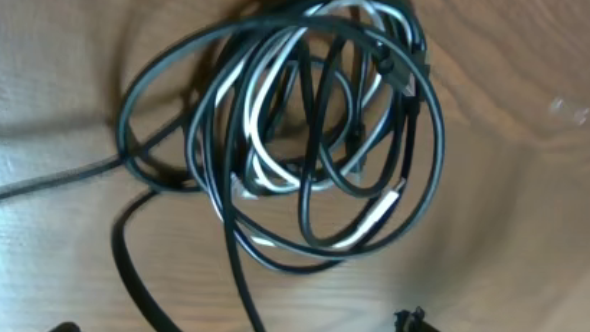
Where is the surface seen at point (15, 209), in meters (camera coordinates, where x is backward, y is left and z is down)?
(-0.175, 0.112, 0.017)

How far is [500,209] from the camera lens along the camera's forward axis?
46.9cm

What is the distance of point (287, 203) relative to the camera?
0.899 feet

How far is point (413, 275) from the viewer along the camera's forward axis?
0.434 meters

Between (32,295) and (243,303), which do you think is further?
(243,303)

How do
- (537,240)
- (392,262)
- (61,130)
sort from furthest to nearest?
(537,240)
(392,262)
(61,130)

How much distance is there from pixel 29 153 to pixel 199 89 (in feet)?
0.239

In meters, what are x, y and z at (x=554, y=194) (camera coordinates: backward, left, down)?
(-0.535, -0.279, 0.032)

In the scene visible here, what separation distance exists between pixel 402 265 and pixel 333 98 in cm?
21.2

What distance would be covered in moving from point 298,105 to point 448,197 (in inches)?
7.99

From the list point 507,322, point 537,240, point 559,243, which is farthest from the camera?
point 507,322

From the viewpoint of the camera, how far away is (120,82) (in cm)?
17.6

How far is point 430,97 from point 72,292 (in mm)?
201

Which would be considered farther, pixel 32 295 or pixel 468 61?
pixel 468 61

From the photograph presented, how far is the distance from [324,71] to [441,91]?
12.0cm

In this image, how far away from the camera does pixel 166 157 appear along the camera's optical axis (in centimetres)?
20.7

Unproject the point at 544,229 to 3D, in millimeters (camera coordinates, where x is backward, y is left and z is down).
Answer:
(-582, -293, 76)

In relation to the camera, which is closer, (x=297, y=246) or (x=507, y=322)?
(x=297, y=246)

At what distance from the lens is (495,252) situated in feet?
1.729

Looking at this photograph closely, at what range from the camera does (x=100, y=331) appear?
0.781 feet

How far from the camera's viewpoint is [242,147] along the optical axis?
0.672ft

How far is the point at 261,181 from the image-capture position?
225 millimetres

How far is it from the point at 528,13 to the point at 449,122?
0.270ft
